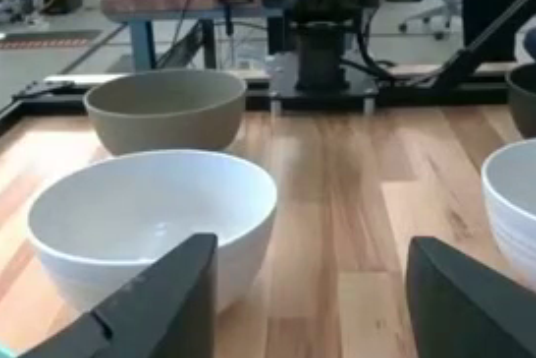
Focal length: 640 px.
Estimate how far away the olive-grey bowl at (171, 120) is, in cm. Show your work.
True size ~ 13.7 cm
Edges: (89, 114), (244, 108)
Size in the image = sqrt((244 - 89)**2 + (114 - 108)**2) = 155 px
Depth = focal length * true size / size in the image = 640 * 13.7 / 155 = 56.6 cm
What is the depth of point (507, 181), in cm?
42.1
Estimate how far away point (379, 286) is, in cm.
42.2
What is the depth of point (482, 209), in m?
0.509
